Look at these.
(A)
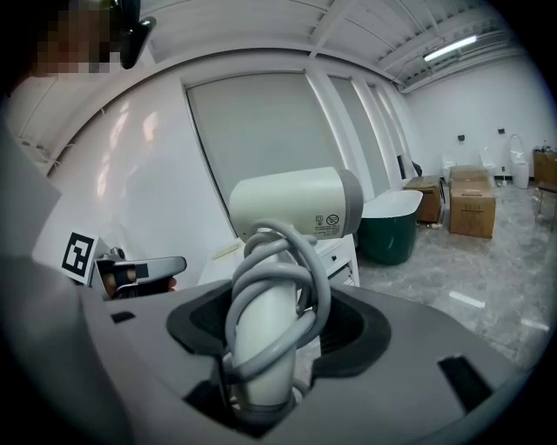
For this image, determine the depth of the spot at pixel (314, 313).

8.0 cm

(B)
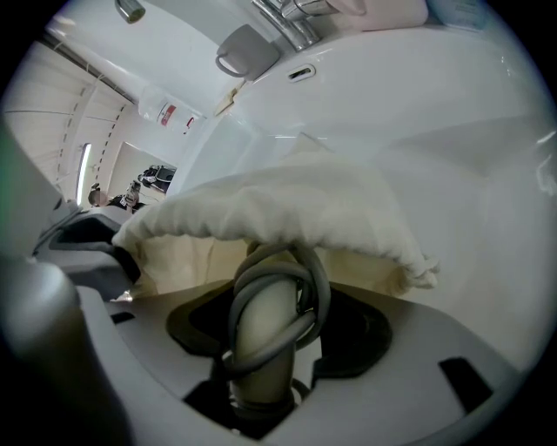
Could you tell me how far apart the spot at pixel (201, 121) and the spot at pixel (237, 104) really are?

109.6 cm

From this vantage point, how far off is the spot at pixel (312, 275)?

6.8 cm

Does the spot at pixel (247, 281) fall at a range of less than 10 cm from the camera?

Yes

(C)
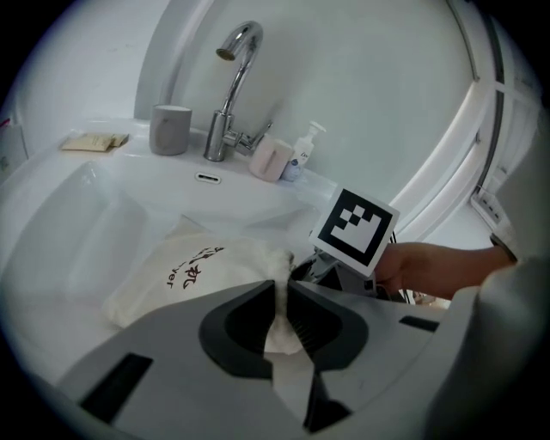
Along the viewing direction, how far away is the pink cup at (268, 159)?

26.1 cm

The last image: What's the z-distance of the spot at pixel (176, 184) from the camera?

23.6 cm

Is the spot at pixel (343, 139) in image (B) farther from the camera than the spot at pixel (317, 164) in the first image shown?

No

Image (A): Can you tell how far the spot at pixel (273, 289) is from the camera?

8.4 cm

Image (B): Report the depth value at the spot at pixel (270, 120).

26.7 cm

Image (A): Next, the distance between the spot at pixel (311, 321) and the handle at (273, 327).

2.6 cm

